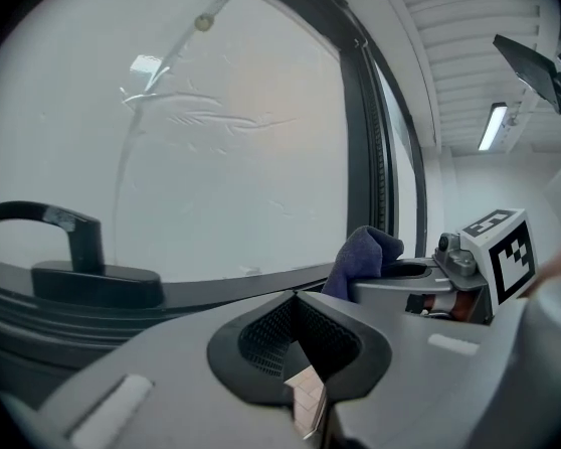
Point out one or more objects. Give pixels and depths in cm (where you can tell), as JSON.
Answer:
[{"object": "handle", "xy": [74, 245]}, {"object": "cloth", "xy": [365, 257], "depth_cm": 14.1}]

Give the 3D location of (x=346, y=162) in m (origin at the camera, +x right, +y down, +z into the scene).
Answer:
(0.158, -0.151, 0.331)

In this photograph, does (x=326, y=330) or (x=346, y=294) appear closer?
(x=326, y=330)

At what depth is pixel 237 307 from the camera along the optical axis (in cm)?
8.4

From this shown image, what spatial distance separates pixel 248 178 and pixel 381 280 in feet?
0.619

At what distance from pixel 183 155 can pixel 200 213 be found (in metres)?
0.066

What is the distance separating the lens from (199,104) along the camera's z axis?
0.467ft

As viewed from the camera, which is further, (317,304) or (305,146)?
(305,146)

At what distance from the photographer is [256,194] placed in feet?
0.645

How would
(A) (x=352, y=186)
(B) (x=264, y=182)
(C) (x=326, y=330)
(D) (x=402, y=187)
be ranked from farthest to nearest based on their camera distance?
(D) (x=402, y=187) > (A) (x=352, y=186) > (B) (x=264, y=182) > (C) (x=326, y=330)

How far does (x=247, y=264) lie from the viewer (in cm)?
19.1

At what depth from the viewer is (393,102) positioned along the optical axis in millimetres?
1099

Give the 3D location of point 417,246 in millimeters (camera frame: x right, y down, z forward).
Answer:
(1688, 279, 1450)

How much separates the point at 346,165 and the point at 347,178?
32 millimetres

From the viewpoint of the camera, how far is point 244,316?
7.3cm

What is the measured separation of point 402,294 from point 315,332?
8.7cm

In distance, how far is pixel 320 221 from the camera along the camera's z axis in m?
0.274

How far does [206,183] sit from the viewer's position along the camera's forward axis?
0.158m
